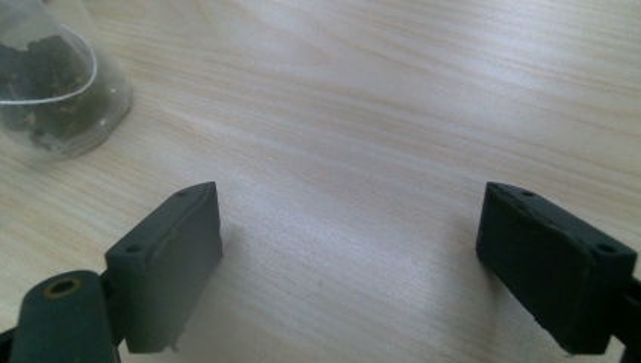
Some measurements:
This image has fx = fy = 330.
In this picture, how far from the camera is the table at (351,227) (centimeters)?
about 11.1 cm
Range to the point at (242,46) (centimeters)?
about 15.3 cm
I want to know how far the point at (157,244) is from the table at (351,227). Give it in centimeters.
about 6.4 cm
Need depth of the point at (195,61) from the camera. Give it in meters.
about 0.149 m
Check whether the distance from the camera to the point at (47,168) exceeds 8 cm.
yes
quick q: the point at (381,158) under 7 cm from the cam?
no
